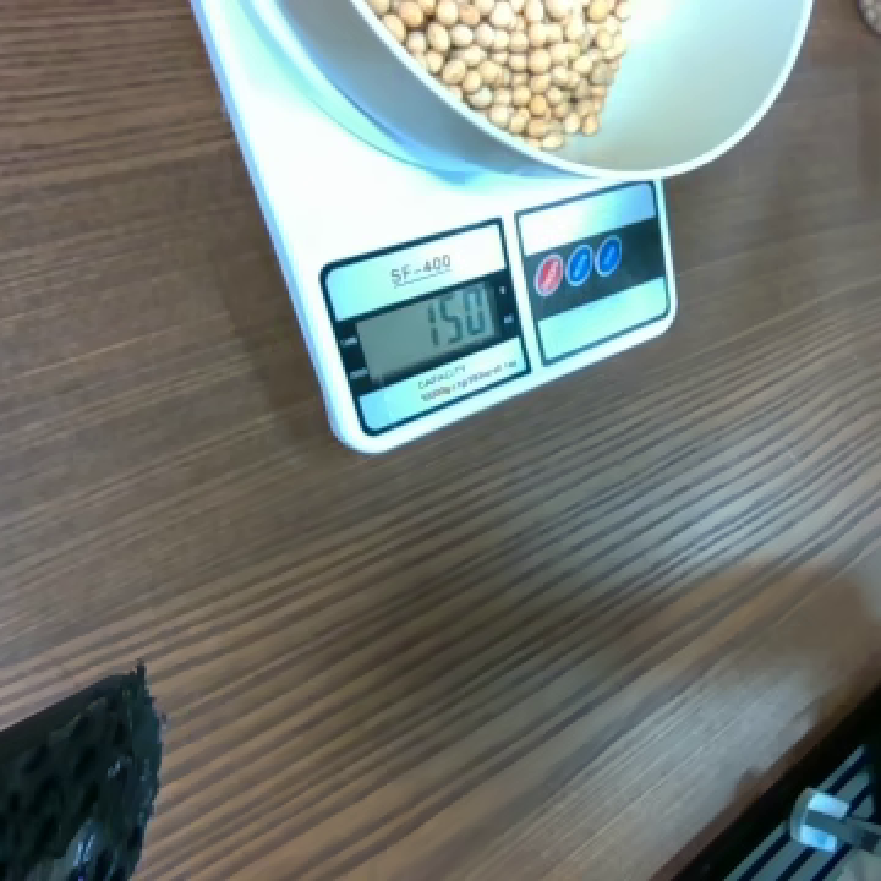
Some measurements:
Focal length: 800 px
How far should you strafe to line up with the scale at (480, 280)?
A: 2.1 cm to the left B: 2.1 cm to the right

A

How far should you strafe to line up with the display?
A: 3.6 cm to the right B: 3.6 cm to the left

B

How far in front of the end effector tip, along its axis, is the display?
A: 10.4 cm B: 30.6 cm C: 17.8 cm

C

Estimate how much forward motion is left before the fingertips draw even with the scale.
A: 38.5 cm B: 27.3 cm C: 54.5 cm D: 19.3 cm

D

